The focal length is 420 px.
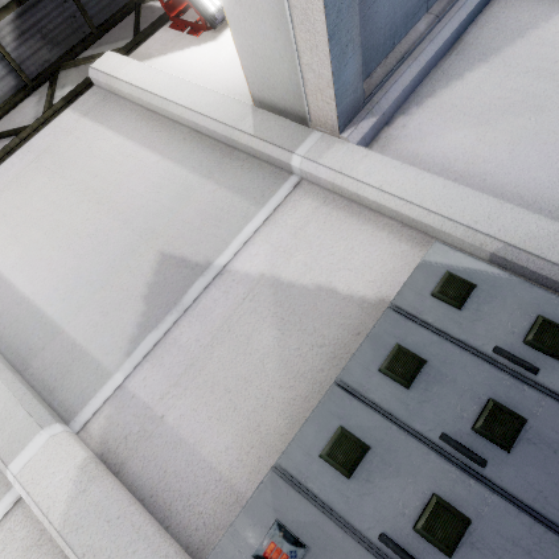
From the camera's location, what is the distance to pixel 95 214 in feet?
17.2

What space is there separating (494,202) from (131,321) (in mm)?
3668

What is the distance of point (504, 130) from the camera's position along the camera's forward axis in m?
4.52

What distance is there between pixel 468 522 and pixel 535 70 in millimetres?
4905

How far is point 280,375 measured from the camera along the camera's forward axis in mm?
3676

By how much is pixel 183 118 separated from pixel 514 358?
4.79m

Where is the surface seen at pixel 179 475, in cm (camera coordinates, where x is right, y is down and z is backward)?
(-82, 162, -344)

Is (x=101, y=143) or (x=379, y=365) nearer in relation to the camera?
(x=379, y=365)

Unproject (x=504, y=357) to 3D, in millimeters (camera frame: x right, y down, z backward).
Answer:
(1493, 522, -2719)

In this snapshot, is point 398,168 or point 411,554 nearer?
point 411,554

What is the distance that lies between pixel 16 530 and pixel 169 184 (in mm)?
3768

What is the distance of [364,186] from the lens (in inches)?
168

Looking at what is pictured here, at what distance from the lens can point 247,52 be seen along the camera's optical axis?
476cm

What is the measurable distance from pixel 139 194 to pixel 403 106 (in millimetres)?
3308

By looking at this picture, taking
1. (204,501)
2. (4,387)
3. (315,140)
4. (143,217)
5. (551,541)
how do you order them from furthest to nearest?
(143,217) → (315,140) → (4,387) → (204,501) → (551,541)

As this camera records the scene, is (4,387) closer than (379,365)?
No

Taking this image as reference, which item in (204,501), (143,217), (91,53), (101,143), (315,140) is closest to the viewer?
(204,501)

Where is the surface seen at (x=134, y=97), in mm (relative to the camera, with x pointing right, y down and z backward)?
(-1997, -2502, -6104)

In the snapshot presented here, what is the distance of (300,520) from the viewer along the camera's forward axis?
251 cm

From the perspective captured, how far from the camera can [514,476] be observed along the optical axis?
2377mm

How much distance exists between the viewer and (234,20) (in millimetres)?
4517

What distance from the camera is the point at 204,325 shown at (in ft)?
13.5

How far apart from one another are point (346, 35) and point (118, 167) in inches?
127
